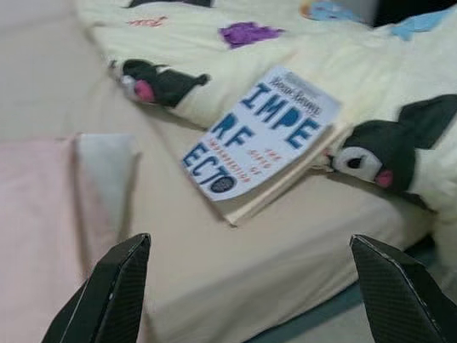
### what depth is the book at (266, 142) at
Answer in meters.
0.463 meters.

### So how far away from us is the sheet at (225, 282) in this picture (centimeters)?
41.3 centimeters.

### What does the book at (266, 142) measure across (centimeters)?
20.8 centimeters.

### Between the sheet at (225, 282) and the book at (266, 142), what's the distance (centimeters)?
19.3 centimeters.

